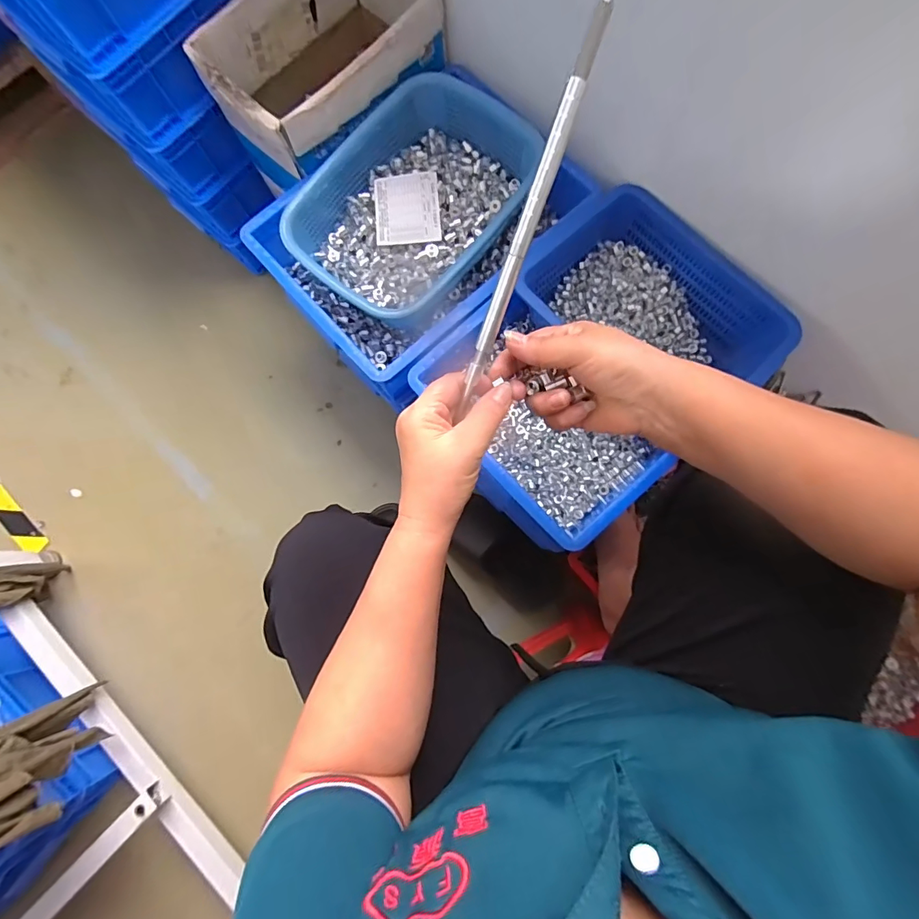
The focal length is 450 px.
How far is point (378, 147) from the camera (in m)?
0.60
